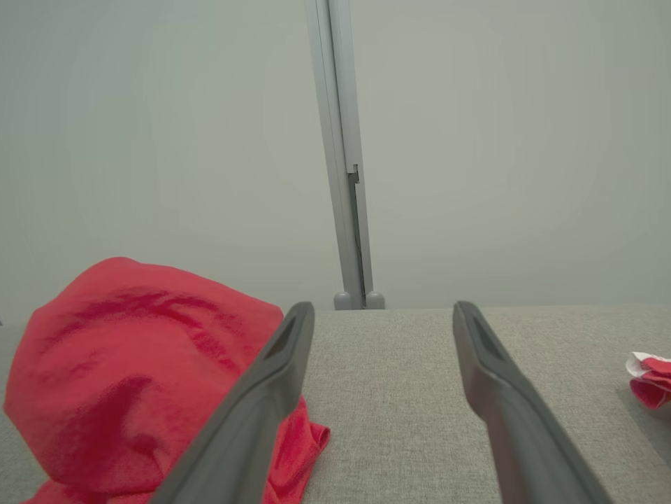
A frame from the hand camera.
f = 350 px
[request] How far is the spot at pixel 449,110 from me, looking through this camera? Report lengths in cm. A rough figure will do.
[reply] approx. 59cm
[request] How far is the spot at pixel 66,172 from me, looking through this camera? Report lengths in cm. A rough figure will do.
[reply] approx. 79cm
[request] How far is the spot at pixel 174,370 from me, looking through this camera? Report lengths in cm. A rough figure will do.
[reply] approx. 18cm
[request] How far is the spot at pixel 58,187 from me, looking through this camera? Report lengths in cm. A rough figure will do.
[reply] approx. 80cm
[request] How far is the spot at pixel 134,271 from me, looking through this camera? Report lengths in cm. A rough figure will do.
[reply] approx. 24cm
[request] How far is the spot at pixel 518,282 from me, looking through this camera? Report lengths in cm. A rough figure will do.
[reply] approx. 65cm
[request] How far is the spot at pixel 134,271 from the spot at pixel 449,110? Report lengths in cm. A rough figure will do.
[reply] approx. 54cm
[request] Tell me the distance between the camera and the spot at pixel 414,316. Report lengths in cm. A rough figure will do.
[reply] approx. 39cm
